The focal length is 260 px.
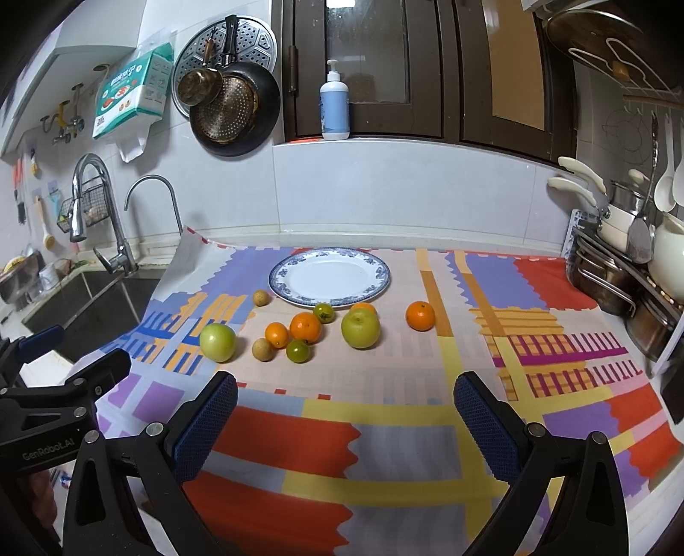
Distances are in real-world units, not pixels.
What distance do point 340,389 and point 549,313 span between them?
395 millimetres

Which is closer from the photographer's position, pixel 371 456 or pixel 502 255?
pixel 371 456

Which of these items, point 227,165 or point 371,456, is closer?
point 371,456

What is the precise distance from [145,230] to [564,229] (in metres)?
1.190

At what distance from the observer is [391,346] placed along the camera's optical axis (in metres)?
0.332

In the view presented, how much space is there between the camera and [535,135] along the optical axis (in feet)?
1.418

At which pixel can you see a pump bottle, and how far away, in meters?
(334, 107), 0.435 meters

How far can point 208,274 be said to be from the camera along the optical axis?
52.0 cm

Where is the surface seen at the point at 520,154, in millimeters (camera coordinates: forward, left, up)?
(470, -425, 340)

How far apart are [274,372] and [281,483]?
0.455 ft

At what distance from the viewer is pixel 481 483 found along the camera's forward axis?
167 millimetres

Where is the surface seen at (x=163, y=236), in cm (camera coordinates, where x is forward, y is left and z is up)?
(63.1, 53.8, 17.0)

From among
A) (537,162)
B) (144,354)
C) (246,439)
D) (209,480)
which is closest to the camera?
(209,480)

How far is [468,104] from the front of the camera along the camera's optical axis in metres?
0.433

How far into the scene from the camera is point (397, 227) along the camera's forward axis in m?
0.559

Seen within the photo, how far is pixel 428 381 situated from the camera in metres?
0.280

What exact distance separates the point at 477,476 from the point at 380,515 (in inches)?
3.72

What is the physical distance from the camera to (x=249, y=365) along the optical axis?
1.000 feet
